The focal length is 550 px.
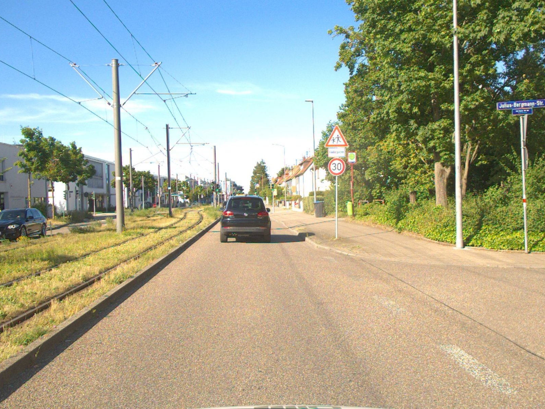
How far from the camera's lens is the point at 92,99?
76.6 feet

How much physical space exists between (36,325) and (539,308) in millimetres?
6709

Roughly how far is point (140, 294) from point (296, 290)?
2.61 metres

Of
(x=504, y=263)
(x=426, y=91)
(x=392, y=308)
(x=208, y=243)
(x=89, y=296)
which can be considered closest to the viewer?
(x=392, y=308)

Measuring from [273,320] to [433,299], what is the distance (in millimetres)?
2984

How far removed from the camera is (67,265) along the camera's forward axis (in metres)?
12.4

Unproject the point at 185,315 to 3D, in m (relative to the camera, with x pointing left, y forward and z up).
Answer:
(1.19, 7.46, -1.44)

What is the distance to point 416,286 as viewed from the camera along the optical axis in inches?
389

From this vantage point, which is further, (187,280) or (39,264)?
(39,264)

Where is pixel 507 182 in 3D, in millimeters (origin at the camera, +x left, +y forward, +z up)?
(-8523, 20013, 768)

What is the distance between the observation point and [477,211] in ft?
54.5

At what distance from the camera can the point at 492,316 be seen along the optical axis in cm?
734

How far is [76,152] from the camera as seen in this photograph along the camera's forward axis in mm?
56153

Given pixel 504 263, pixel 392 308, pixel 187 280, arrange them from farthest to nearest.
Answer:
pixel 504 263, pixel 187 280, pixel 392 308

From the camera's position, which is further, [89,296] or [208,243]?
[208,243]

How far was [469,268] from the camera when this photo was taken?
12224 mm

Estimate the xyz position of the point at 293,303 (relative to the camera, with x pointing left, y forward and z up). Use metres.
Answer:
(-0.31, 8.23, -1.41)

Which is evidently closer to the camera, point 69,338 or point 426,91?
point 69,338

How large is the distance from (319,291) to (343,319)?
7.31 feet

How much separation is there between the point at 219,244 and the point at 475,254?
8.40 metres

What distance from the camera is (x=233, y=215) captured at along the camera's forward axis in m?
19.1

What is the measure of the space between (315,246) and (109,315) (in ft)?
36.7

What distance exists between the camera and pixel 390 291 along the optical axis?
9296 millimetres
